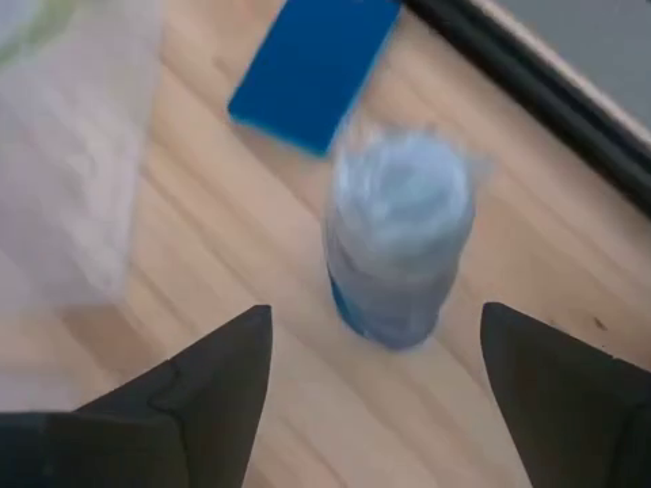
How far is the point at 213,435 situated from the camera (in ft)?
0.226

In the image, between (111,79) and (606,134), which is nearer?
(606,134)

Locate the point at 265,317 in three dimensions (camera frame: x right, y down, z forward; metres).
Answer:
(-0.013, 0.016, 0.098)

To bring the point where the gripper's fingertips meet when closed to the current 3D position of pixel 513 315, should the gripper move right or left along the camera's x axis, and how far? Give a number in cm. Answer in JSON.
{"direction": "right", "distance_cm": 2.8}

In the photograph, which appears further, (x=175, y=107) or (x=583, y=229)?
(x=175, y=107)

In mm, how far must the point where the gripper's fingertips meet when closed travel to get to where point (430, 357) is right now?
139

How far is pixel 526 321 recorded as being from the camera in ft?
0.300

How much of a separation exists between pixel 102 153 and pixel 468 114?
0.219m

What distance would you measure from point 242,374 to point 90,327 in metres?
0.205

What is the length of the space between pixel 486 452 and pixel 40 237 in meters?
0.276

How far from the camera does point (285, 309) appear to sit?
24.4cm

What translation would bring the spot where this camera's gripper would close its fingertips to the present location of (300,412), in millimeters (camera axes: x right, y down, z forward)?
(-27, 70, 125)

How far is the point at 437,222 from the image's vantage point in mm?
80

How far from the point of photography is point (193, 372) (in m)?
0.070

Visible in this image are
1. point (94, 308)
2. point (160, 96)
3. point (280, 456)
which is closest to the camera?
point (280, 456)

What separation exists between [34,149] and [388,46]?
0.223 m

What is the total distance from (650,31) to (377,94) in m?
0.167

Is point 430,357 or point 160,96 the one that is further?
point 160,96

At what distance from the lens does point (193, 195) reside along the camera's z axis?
0.258 m

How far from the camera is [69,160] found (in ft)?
0.877

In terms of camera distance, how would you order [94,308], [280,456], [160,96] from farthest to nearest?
[160,96] > [94,308] > [280,456]

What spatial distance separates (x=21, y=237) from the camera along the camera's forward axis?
26.1 centimetres

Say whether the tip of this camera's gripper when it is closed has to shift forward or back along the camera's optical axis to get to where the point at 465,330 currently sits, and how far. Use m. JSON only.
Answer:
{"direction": "forward", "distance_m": 0.127}

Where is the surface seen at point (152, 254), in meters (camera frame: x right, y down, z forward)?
(-0.098, 0.006, 0.254)

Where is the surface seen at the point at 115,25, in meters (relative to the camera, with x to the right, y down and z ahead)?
(-0.132, -0.138, 0.282)

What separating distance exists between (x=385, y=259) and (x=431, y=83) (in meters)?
0.210

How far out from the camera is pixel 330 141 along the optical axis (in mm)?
250
